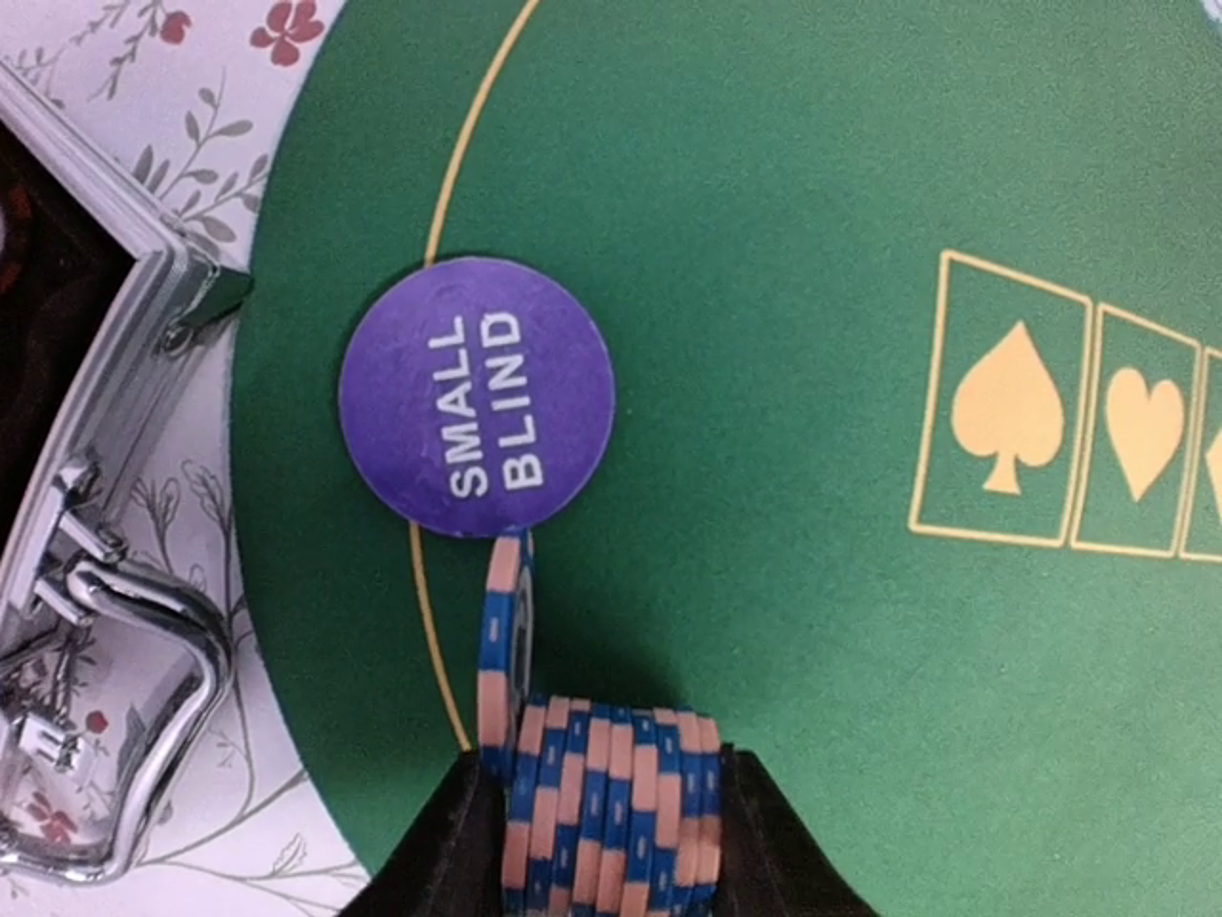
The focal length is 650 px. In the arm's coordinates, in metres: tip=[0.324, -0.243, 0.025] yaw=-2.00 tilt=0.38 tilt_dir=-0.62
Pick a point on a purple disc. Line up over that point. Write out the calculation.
Purple disc: at (478, 386)
Where the gripper would land: (608, 780)
Error right in the picture ~ -0.019 m
Error up in the picture ~ 0.062 m
Picture right, in the arm's axes = (cos(yaw), sin(yaw)) = (cos(-2.00), sin(-2.00)) = (-0.416, -0.909)
Picture up, in the arm's axes = (-sin(yaw), cos(yaw)) = (0.909, -0.416)
Move = error right * picture right + error up * picture up = -0.019 * (-0.416, -0.909) + 0.062 * (0.909, -0.416) = (0.064, -0.009) m
Goal = tip + move = (0.324, -0.243) + (0.064, -0.009) = (0.388, -0.252) m
Length of the move = sqrt(0.064**2 + (-0.009)**2) = 0.065 m
Lined up already (within 0.02 m)? 0.065 >= 0.02, so no
